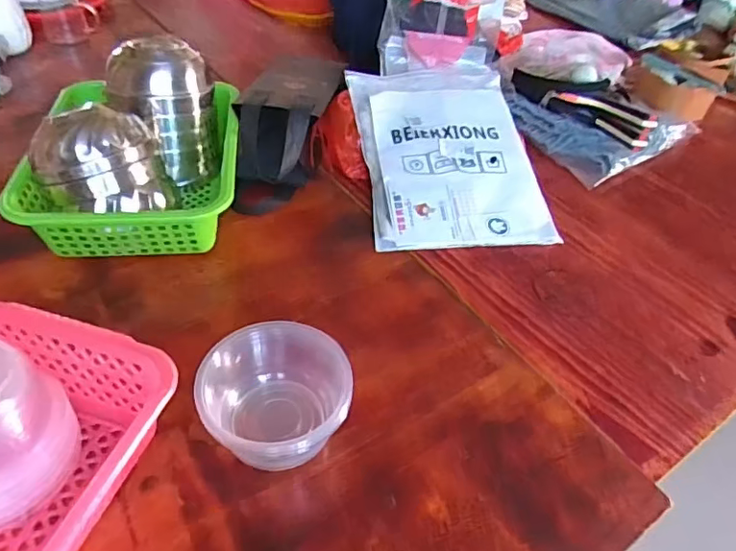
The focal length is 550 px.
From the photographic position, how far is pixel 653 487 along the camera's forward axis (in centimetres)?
45.0

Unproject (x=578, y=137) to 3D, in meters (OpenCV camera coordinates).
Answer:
(0.315, -0.206, 0.823)

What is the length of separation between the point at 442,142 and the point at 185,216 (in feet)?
1.13

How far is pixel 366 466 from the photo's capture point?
0.45 m

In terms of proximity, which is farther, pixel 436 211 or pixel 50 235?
pixel 436 211

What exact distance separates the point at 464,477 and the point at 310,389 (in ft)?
0.47

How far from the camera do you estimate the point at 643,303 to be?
0.61 m

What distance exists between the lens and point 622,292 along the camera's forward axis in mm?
625

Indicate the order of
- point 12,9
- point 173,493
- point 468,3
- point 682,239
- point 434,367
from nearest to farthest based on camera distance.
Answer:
point 173,493 → point 434,367 → point 682,239 → point 468,3 → point 12,9

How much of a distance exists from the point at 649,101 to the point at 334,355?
2.617 ft

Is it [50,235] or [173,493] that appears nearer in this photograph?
[173,493]

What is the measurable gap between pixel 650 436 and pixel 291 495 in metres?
0.32

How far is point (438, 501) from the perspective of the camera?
1.409ft

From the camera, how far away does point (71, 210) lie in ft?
1.81

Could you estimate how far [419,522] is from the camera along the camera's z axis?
418 millimetres

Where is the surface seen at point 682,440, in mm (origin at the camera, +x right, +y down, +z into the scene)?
(279, 146, 489)

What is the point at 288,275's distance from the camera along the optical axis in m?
0.59

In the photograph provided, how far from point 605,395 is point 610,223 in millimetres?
294

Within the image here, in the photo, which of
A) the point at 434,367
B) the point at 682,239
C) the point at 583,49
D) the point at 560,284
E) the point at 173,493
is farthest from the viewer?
the point at 583,49

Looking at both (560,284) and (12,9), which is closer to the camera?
(560,284)

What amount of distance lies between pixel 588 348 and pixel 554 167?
12.62 inches

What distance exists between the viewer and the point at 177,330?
524mm

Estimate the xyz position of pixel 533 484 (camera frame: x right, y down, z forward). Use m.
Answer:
(0.134, 0.168, 0.444)
